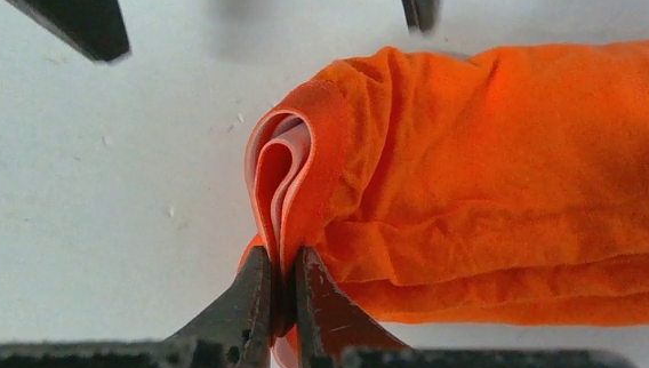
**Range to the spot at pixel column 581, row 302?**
Depth: 189 millimetres.

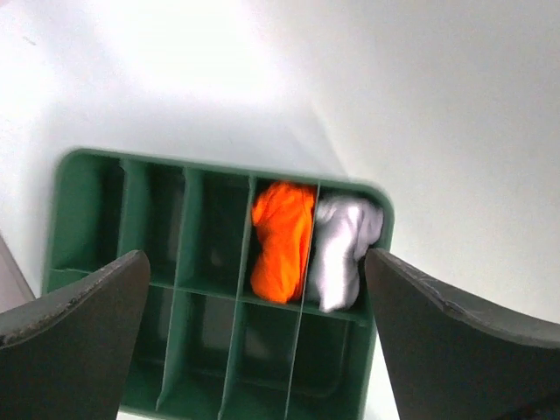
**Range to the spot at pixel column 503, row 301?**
Depth: 391 millimetres.

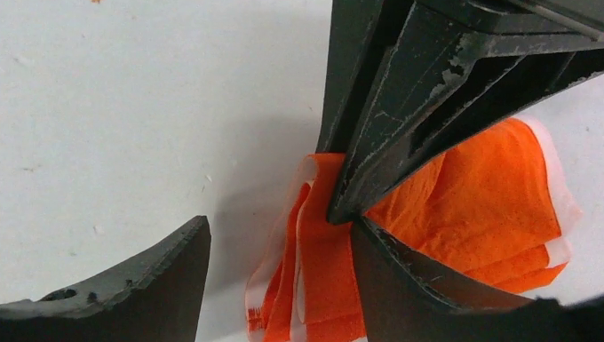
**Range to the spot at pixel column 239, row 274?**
Depth: 165 millimetres.

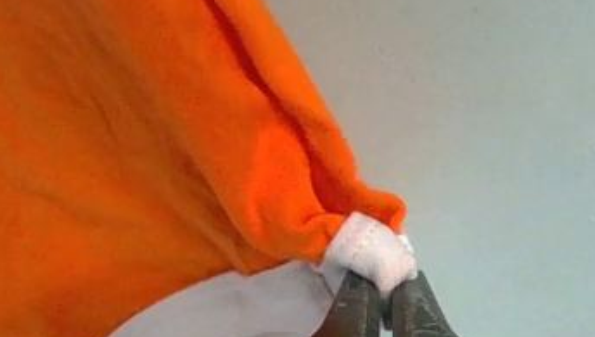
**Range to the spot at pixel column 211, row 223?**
Depth: 178 millimetres.

